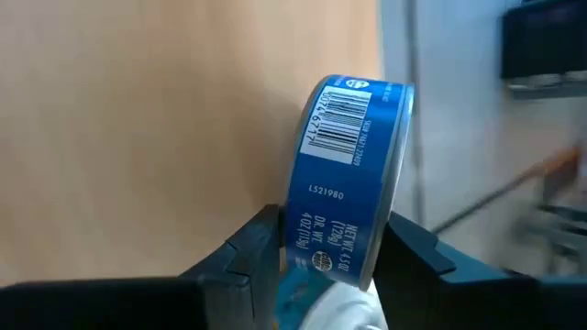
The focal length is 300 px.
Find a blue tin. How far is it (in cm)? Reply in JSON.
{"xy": [353, 157], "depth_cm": 8.2}
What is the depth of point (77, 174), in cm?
10.7
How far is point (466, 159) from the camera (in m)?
2.129
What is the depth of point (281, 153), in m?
0.154
